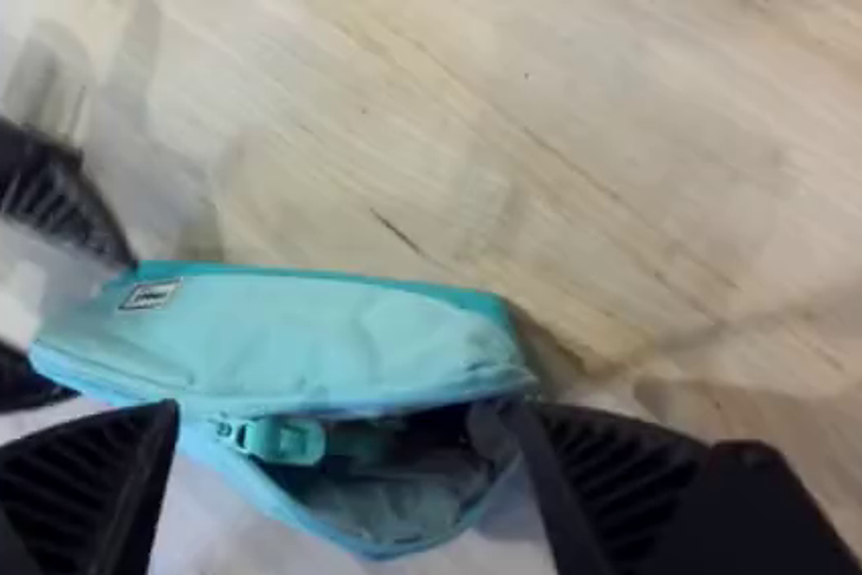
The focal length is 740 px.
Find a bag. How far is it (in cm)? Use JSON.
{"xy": [340, 376], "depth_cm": 25.4}
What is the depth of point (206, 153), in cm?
38.7
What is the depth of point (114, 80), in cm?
41.6
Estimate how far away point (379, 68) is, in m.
0.34
